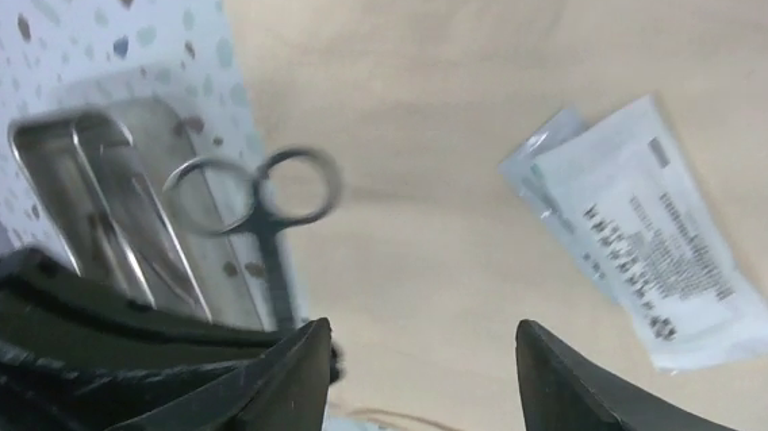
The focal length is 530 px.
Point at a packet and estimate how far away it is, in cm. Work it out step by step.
Pixel: (646, 254)
Edges: (591, 130), (721, 362)
Apparent size = √((721 − 591)² + (362 − 130)²) = 266 px
Real size ≈ 12.7 cm
Distance from the camera = focal length × real size ÷ apparent size = 530 × 12.7 ÷ 266 = 25.3 cm
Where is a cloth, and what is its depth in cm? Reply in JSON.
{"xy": [457, 58], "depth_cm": 25.0}
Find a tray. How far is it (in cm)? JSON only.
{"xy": [31, 139], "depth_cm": 40.6}
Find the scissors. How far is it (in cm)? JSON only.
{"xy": [261, 200], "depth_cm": 36.3}
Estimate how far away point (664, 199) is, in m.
0.229
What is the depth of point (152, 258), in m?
0.467
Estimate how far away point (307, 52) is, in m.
0.286
